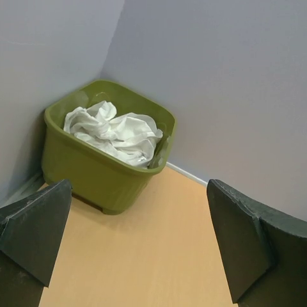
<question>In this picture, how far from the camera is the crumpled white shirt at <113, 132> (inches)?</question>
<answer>Looks like 27.0 inches.</answer>
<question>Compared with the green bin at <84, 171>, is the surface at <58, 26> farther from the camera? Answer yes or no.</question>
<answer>no</answer>
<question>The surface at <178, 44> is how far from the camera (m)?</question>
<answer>Around 0.700 meters.</answer>
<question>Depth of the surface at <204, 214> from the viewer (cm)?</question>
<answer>That's 73.8 centimeters.</answer>
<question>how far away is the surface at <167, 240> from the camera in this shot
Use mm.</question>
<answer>The camera is 597 millimeters from the surface at <167, 240>.</answer>
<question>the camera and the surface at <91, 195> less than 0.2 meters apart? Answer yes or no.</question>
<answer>no</answer>
